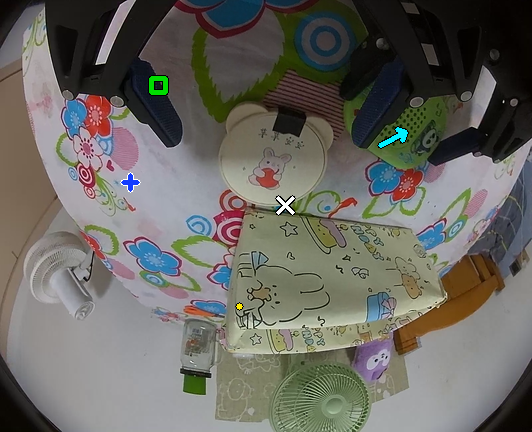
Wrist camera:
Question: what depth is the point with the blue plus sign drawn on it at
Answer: Roughly 0.148 meters.

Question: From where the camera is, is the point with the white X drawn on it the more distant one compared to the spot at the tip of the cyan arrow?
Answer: Yep.

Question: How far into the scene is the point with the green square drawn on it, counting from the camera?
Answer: Roughly 0.073 meters.

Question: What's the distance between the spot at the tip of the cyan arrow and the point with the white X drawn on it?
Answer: Roughly 0.112 meters.

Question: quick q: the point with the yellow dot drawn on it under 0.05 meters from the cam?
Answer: Nope.

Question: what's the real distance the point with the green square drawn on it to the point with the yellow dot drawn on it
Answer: Roughly 0.122 meters.

